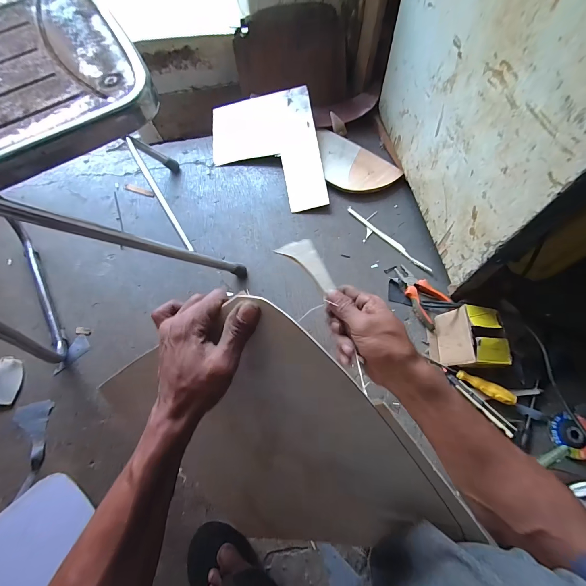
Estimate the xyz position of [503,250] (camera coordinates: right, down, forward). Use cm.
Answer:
(35.0, -7.1, 47.8)

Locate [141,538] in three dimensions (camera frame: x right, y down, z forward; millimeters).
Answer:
(-127, 205, 240)

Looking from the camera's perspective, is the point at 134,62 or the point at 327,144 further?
the point at 327,144

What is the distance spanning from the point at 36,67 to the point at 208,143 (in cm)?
54.4

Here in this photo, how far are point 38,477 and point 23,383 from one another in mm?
195

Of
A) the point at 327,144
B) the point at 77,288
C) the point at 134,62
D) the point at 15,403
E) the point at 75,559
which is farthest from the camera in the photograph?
the point at 327,144

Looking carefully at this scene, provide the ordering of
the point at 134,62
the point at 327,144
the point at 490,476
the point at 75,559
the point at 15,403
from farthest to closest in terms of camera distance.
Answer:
the point at 327,144 → the point at 15,403 → the point at 134,62 → the point at 490,476 → the point at 75,559

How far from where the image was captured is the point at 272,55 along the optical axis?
0.863 m

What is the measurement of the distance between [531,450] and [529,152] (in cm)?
53.9

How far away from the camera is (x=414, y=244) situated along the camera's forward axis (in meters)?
0.724

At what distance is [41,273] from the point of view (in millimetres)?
716

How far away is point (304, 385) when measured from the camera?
11.95 inches

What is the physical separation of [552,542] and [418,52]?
804 millimetres

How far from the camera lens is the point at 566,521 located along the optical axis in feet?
0.831

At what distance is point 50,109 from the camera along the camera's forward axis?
329 millimetres

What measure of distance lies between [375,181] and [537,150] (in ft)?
1.413

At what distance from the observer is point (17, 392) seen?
60.8cm

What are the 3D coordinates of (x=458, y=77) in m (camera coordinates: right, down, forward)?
(0.285, -0.370, 0.494)

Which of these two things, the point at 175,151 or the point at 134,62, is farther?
the point at 175,151

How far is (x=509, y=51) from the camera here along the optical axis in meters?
0.390

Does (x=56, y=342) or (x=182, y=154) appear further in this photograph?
(x=182, y=154)

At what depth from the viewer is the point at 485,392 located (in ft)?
1.875

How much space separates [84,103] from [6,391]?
2.030 feet
